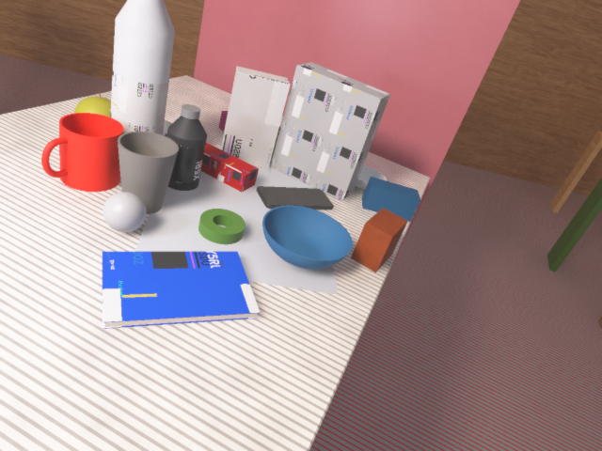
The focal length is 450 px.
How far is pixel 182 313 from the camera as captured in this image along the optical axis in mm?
528

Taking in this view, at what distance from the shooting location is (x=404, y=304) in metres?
2.039

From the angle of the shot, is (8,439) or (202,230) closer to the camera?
(8,439)

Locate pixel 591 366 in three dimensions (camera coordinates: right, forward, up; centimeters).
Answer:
(131.1, 203.2, -64.0)

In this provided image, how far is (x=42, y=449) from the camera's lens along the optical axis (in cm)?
37.7

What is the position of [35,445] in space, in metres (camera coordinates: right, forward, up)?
(-0.223, 0.377, -0.185)

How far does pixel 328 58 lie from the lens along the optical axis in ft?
3.871

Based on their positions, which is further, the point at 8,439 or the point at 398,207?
the point at 398,207

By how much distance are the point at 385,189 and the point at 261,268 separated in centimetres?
34.1

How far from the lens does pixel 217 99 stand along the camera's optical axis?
1202 millimetres

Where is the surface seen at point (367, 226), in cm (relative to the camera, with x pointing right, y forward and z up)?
(10.4, 70.4, -0.2)

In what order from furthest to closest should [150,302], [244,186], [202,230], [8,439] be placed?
[244,186] > [202,230] > [150,302] > [8,439]

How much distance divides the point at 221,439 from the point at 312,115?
1.987 ft

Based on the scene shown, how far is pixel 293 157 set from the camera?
91.1 centimetres

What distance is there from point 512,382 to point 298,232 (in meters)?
1.494

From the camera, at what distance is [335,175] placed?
886 millimetres

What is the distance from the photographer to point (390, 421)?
149.2 cm

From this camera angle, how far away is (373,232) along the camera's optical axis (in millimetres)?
701

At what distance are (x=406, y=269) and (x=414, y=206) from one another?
1.458 metres

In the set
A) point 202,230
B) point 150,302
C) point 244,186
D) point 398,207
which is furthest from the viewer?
point 398,207

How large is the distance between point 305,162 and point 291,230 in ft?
0.700

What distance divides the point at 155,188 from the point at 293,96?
0.340 metres
